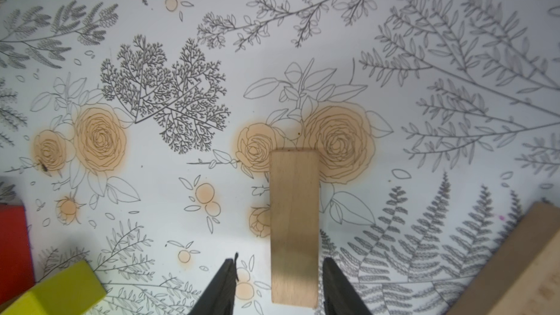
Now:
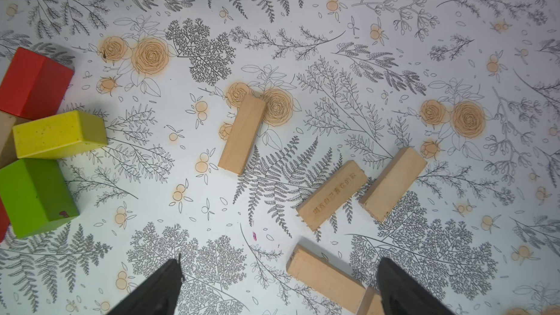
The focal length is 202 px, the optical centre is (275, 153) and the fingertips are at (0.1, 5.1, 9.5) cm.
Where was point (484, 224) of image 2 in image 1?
out of view
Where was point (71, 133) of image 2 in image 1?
out of view
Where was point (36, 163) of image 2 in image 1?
out of view
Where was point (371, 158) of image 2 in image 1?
out of view
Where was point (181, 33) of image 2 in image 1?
[123, 79]
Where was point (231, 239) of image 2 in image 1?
out of view
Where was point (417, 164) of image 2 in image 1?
out of view
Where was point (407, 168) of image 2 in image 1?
out of view
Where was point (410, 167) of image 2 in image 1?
out of view
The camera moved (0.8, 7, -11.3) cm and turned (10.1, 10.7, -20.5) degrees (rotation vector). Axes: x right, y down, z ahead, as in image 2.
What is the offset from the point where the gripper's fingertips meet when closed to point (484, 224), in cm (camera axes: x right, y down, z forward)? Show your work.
Same point in image 1: out of view, so can't triangulate
Depth by eye ≈ 21.7 cm
Right of the camera ≈ 22.4 cm
Down from the camera ≈ 7.1 cm
Offset = (right, down, depth) - fingertips = (22.4, 7.1, 21.7) - (0.1, 5.1, 9.5) = (22.3, 2.0, 12.2) cm
Between the fingers? no
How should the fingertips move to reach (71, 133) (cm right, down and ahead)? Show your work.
Same point in image 1: out of view, so can't triangulate
Depth by eye ≈ 18.6 cm
Right of the camera ≈ -18.9 cm
Down from the camera ≈ -1.7 cm
Offset = (right, down, depth) - fingertips = (-18.9, -1.7, 18.6) - (0.1, 5.1, 9.5) = (-19.0, -6.8, 9.1) cm
Between the fingers? no
